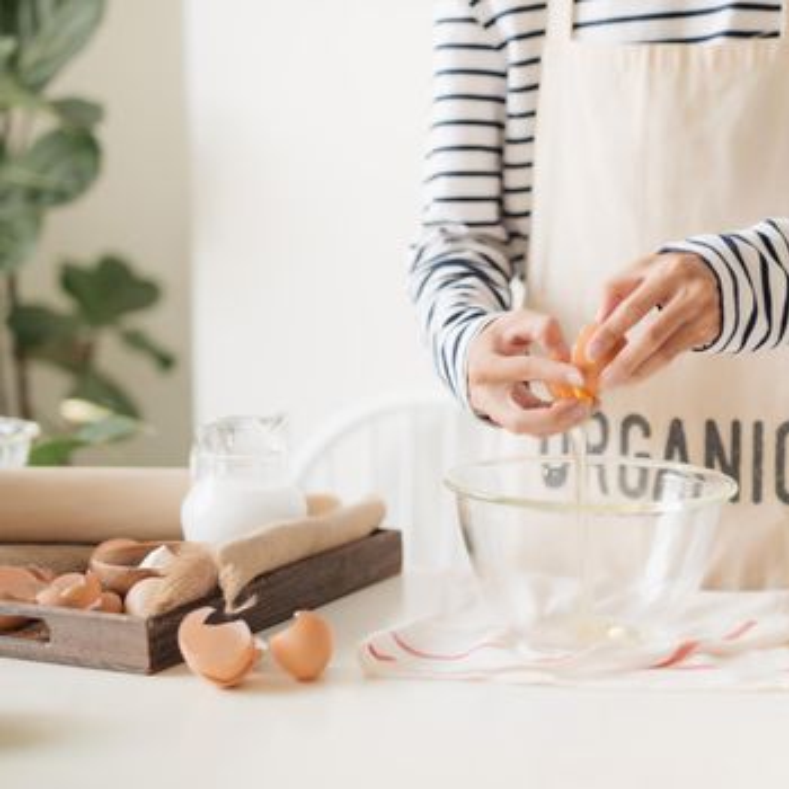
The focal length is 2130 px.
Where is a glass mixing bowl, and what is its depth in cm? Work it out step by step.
Location: (587, 542)
Edges: (465, 544), (713, 537)
Apparent size = sqrt((713 - 465)^2 + (544 - 537)^2) = 248 px
Actual size ≈ 18.0 cm
Depth = focal length * actual size / apparent size = 2130 * 18.0 / 248 = 154.6 cm
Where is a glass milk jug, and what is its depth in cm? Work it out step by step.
Location: (240, 479)
Edges: (206, 542), (276, 415)
Apparent size = sqrt((276 - 206)^2 + (542 - 415)^2) = 145 px
Actual size ≈ 11.6 cm
Depth = focal length * actual size / apparent size = 2130 * 11.6 / 145 = 170.4 cm
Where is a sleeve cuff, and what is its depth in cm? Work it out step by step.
Location: (722, 282)
Edges: (704, 235), (733, 352)
Apparent size = sqrt((733 - 704)^2 + (352 - 235)^2) = 121 px
Actual size ≈ 9.1 cm
Depth = focal length * actual size / apparent size = 2130 * 9.1 / 121 = 160.2 cm
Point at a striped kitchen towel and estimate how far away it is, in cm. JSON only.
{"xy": [607, 650], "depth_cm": 152.3}
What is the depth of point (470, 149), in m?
1.874
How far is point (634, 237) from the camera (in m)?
1.871
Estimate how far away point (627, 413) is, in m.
1.812
